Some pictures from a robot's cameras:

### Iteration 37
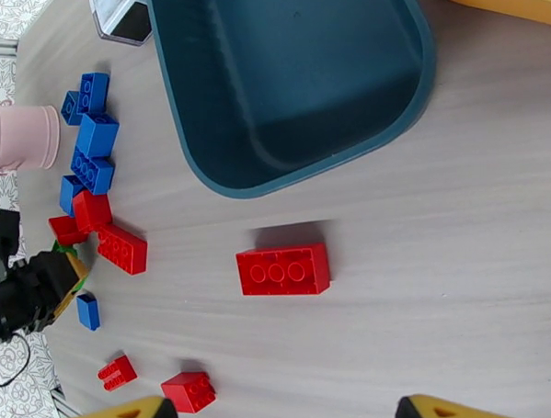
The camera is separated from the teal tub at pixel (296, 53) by 26 centimeters.
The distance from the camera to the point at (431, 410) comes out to 7 centimeters.
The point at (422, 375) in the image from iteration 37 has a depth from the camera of 23 centimeters.

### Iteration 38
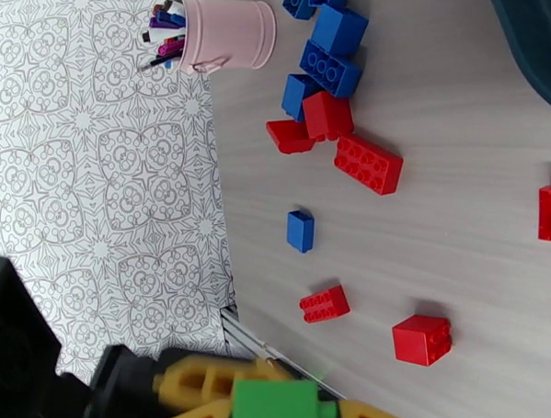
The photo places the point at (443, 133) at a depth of 27 centimeters.
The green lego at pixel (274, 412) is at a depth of 7 centimeters.
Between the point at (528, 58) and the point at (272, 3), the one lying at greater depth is the point at (272, 3).
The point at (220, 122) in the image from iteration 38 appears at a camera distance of 61 centimeters.
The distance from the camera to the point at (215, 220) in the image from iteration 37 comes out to 32 centimeters.
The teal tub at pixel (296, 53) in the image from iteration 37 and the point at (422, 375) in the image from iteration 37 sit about 24 centimeters from each other.
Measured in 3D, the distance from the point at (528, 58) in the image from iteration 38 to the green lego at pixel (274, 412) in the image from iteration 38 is 18 centimeters.
